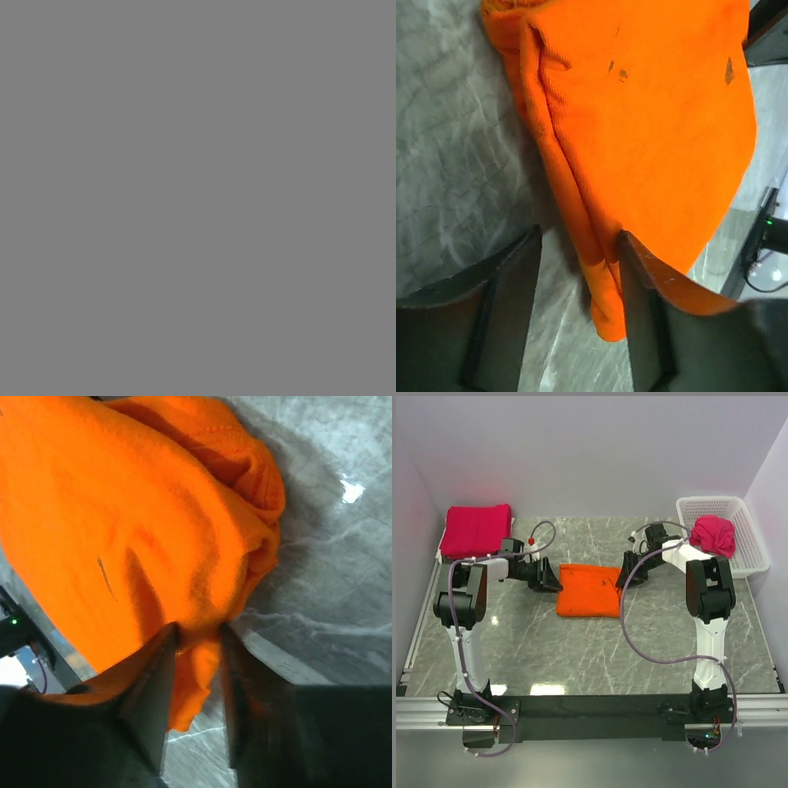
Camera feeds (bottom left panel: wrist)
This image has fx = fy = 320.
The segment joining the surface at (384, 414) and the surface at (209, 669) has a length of 5in.
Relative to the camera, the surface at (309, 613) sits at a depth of 5in.
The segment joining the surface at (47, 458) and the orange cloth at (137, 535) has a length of 3in.
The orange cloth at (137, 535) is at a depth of 5in.
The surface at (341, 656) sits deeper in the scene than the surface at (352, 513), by 1in.
